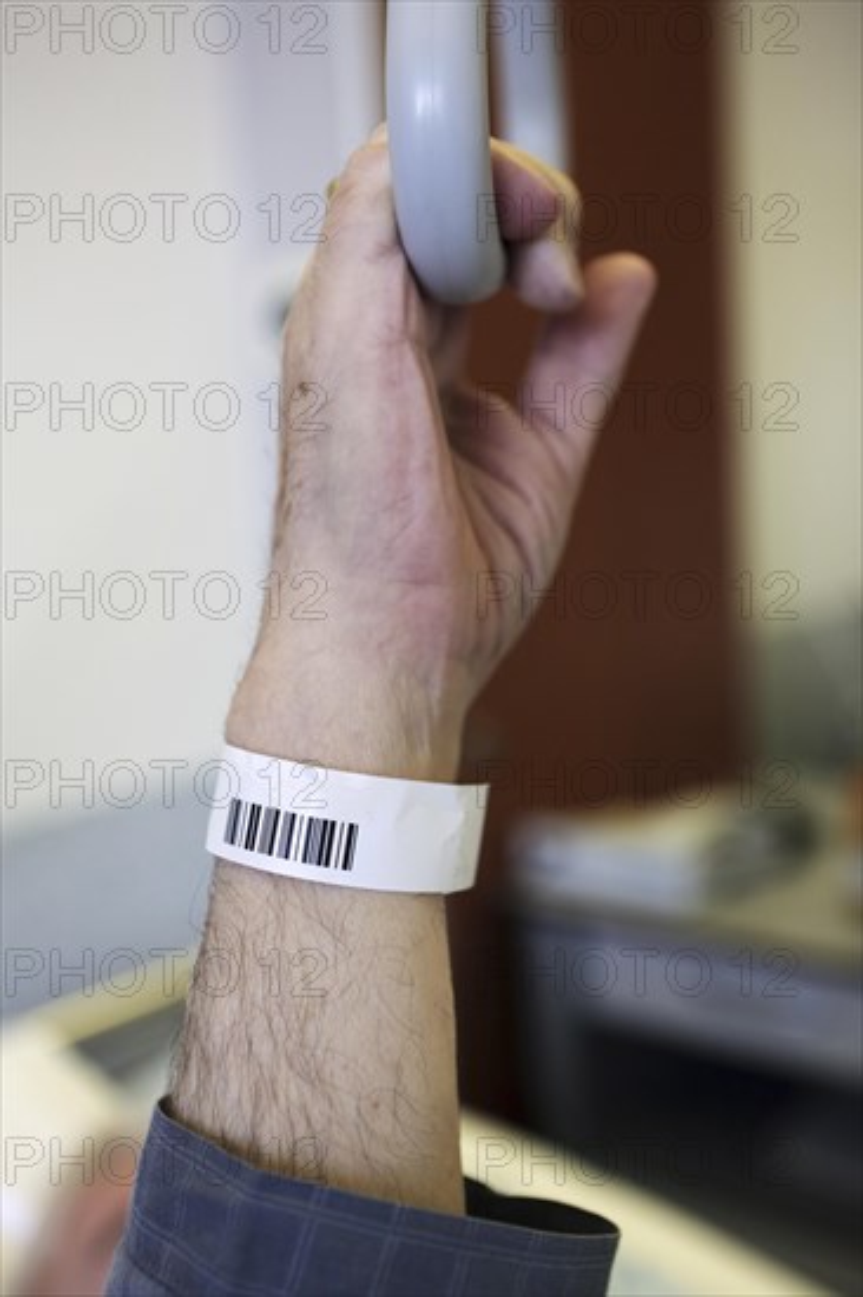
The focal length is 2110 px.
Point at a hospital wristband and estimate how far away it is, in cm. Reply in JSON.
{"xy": [345, 826], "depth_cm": 54.6}
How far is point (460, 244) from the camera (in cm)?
52.4
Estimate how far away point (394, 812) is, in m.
0.553
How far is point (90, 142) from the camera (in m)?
0.637
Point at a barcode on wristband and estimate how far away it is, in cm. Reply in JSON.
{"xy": [291, 835], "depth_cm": 54.3}
